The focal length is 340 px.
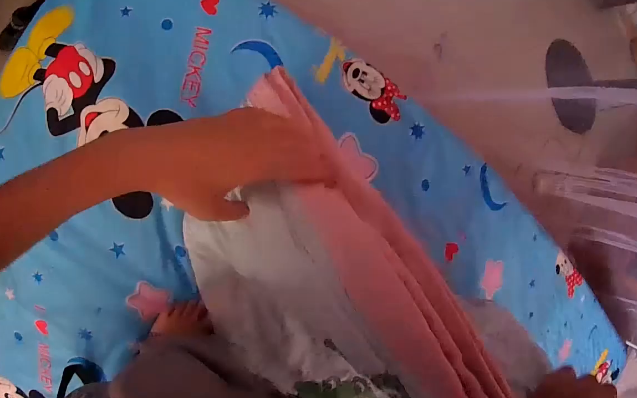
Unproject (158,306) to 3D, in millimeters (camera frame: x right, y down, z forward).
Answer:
(-243, 167, 466)

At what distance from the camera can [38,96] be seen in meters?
0.358

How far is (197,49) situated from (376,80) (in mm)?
271

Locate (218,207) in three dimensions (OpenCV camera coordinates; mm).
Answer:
(-74, 6, 246)

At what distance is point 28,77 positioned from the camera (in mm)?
342

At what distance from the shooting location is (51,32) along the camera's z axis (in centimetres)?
34.6

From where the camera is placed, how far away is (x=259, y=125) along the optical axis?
25.6 centimetres

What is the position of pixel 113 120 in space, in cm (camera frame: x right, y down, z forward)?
(-27.6, -11.0, 39.6)

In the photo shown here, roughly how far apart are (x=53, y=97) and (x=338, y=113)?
429 millimetres

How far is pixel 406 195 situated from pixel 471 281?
21.8cm

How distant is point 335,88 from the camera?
0.493m

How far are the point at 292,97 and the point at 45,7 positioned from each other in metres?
0.437

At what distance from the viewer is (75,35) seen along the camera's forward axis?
14.30 inches

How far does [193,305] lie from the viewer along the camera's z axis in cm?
48.3

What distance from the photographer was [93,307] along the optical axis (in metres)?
0.433

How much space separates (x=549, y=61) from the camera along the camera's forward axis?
117.9 centimetres
